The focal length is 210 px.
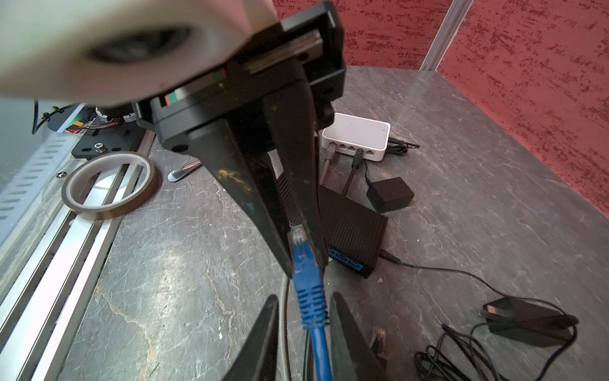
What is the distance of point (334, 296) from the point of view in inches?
3.48

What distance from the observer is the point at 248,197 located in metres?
0.10

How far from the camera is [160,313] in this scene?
0.643 ft

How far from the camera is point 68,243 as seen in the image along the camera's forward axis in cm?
22.4

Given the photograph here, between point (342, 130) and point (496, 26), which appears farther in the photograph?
point (496, 26)

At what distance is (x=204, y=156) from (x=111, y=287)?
0.671 ft

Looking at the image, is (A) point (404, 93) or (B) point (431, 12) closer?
(A) point (404, 93)

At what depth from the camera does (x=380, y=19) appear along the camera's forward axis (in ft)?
1.96

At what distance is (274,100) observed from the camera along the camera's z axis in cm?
9.0

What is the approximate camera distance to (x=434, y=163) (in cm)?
38.0

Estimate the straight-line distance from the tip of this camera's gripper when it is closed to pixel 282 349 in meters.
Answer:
0.12

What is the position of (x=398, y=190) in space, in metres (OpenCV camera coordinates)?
(0.133, 0.007, 0.291)

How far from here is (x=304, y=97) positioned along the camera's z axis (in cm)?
8.9

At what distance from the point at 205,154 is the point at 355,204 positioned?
7.98 inches

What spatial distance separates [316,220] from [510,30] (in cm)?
70.8

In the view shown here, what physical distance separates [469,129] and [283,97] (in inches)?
21.14

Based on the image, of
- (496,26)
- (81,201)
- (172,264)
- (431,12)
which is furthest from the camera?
(431,12)

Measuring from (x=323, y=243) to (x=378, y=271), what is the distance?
0.572 feet

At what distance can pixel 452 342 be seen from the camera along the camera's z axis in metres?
0.21

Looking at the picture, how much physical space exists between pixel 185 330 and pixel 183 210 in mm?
124

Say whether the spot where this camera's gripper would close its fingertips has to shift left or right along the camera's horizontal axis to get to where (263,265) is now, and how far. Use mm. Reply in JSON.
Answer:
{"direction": "left", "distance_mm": 39}

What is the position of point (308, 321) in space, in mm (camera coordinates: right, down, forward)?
(3, 55, 91)

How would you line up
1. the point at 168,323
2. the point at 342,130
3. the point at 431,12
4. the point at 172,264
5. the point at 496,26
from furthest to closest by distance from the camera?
the point at 431,12 → the point at 496,26 → the point at 342,130 → the point at 172,264 → the point at 168,323

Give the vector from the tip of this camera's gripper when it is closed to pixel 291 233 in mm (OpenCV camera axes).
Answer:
(-4, -26, 19)

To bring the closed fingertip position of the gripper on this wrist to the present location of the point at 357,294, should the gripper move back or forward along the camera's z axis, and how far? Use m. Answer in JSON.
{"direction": "forward", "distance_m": 0.133}

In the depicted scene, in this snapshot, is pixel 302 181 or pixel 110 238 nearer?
pixel 302 181

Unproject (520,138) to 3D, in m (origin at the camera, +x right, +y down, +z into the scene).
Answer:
(0.489, -0.097, 0.476)
